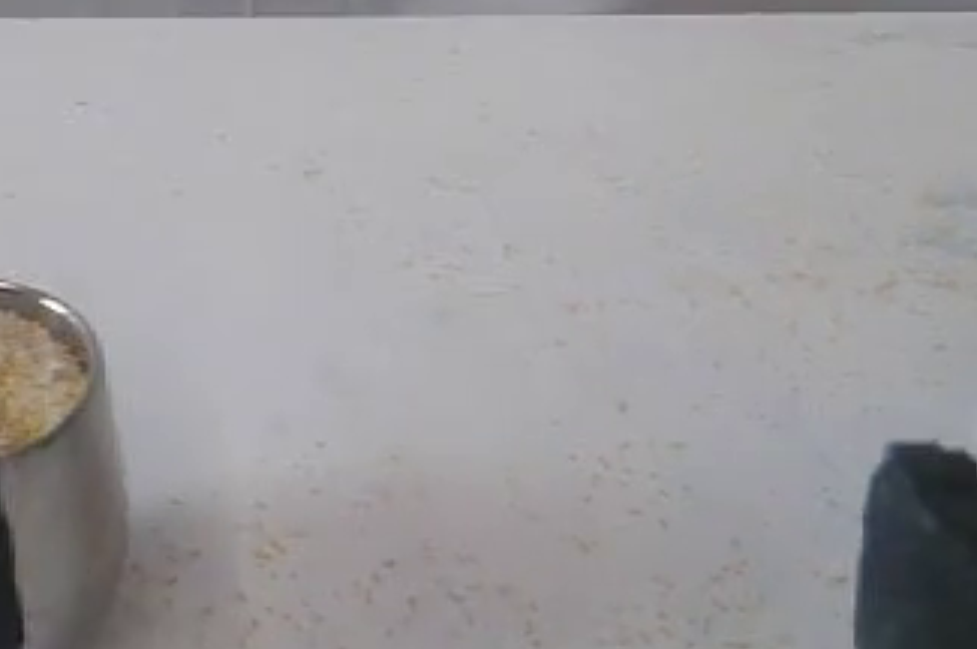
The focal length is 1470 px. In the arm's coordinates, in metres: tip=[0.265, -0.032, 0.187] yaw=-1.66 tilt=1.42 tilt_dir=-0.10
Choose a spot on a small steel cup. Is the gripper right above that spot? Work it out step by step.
Small steel cup: at (58, 485)
Going straight down, the gripper lands: below the image
Gap right in the image ≈ -0.061 m
Gap up in the image ≈ 0.141 m
Image right, in the arm's axes = (cos(yaw), sin(yaw)) = (cos(-1.66), sin(-1.66)) = (-0.089, -0.996)
Image up, in the arm's axes = (-sin(yaw), cos(yaw)) = (0.996, -0.089)
Move = gap right × image right + gap up × image up = -0.061 × (-0.089, -0.996) + 0.141 × (0.996, -0.089) = (0.146, 0.048) m
Goal = tip + move = (0.265, -0.032) + (0.146, 0.048) = (0.411, 0.016) m
Length of the move = √(0.146² + 0.048²) = 0.154 m
Lined up (within 0.02 m)? 0.154 ≥ 0.02, so no
